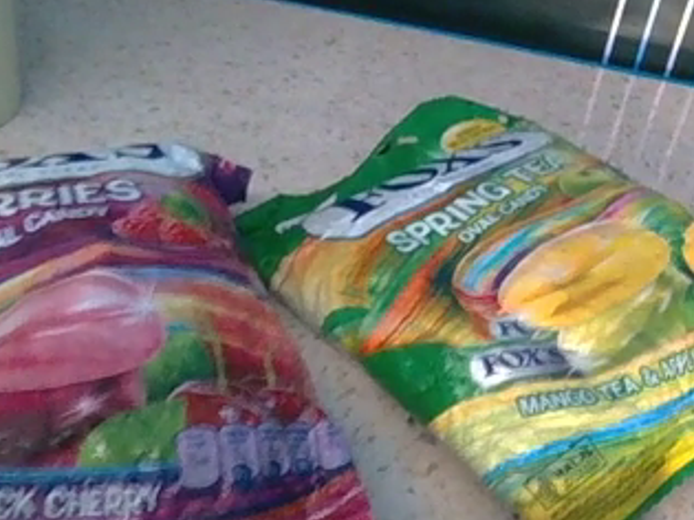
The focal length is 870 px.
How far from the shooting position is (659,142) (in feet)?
1.275

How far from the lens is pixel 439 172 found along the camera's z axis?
0.289 m

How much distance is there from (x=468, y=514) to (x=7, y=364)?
0.110 meters

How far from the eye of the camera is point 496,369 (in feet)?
0.708

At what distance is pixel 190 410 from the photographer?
18.1cm

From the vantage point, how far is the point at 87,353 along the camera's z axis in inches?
7.25

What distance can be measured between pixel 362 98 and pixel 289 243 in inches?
5.29

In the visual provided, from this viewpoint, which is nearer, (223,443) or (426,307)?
(223,443)

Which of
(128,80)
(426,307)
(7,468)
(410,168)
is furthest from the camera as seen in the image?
(128,80)

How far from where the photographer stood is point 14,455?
0.171m

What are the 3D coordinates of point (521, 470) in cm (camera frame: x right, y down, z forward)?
(4.1, 4.9, 19.7)

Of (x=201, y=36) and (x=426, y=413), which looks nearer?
(x=426, y=413)

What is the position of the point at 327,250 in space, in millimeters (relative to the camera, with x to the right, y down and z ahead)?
(-5, -3, 261)

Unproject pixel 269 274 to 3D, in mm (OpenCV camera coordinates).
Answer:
(-22, 4, 266)

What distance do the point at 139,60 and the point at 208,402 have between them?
0.793ft

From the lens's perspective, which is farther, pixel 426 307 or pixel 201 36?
pixel 201 36

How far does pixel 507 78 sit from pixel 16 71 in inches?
8.59

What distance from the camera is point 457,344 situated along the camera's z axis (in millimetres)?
223

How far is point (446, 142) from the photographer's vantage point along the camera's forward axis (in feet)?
1.054

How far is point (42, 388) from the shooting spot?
0.179 meters

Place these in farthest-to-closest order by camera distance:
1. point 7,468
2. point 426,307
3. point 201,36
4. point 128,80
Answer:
point 201,36 → point 128,80 → point 426,307 → point 7,468

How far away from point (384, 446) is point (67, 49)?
0.249 meters

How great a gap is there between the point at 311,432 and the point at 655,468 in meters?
0.088
